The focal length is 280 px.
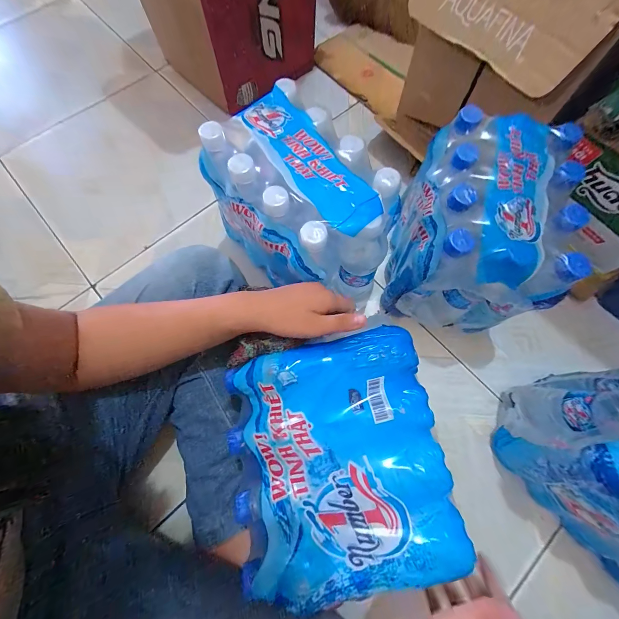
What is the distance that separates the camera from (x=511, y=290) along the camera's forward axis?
34.4 cm

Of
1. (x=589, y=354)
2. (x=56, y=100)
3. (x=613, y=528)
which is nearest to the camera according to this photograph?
(x=613, y=528)

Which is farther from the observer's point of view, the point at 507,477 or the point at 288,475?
the point at 507,477

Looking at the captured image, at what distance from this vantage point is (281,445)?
295mm

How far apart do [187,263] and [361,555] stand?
1.314 feet

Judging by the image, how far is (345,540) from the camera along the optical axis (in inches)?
10.79

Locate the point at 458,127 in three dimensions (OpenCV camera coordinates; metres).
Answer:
(0.199, -0.243, 0.380)

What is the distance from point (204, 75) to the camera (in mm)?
1032

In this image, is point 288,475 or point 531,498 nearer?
point 288,475

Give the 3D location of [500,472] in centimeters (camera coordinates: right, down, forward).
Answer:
(29.2, 25.0, 43.5)

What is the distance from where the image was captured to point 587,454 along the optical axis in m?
0.302

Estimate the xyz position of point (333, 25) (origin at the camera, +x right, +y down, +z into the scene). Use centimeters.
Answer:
(6.1, -72.7, 72.8)

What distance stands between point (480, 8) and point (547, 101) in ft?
0.517

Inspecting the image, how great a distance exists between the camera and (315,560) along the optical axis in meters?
0.269

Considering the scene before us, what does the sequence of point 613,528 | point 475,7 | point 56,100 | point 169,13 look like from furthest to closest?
point 56,100, point 169,13, point 475,7, point 613,528

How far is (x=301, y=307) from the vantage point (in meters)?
0.325

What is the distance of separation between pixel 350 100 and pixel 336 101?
0.114 ft

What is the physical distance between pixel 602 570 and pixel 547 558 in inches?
2.41

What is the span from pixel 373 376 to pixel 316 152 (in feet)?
0.893

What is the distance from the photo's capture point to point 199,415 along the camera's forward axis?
380 mm

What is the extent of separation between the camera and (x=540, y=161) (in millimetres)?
343

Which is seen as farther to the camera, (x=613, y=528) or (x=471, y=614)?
(x=613, y=528)

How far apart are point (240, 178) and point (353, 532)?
0.401 metres
